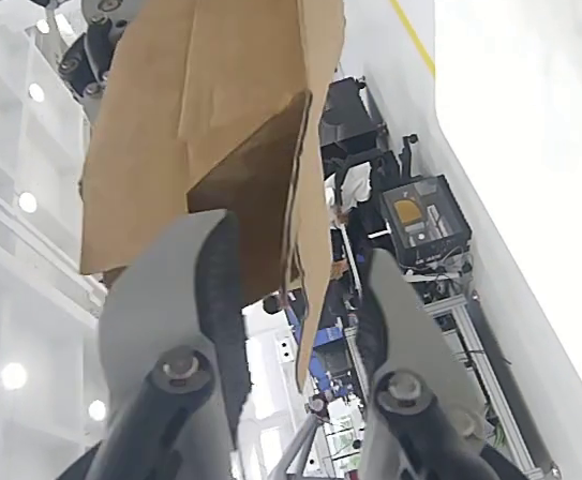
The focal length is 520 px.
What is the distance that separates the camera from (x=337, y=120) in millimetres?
4516

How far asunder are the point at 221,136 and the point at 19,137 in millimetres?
7093

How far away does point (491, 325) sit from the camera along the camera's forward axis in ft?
10.079

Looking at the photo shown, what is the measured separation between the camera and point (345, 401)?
3.732m

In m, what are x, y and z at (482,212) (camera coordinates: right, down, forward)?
(0.999, -0.142, 2.660)

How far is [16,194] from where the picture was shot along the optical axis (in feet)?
19.848

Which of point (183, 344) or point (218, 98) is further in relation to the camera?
point (218, 98)

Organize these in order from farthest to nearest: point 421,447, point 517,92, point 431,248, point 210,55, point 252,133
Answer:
point 431,248 → point 517,92 → point 210,55 → point 252,133 → point 421,447

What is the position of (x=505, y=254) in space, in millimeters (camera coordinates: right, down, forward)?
(1060, 71, 2514)

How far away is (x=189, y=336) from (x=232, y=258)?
0.098 feet

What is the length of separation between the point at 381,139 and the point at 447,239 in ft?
5.926

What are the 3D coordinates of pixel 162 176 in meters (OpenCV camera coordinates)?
(-0.037, -0.018, 0.149)

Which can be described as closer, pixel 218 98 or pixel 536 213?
pixel 218 98

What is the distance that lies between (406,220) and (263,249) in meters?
3.081

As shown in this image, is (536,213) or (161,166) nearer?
(161,166)

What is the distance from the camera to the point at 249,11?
17.2 centimetres

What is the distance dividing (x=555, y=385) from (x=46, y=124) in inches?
263.82

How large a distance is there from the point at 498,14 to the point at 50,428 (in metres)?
6.291

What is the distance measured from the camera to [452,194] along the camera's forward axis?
3.134 meters

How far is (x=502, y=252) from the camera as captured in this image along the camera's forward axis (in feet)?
8.318

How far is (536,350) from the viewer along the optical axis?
2.457 metres

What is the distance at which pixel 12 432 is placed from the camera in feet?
16.746

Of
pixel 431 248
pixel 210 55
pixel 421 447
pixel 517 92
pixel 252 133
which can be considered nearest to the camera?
pixel 421 447
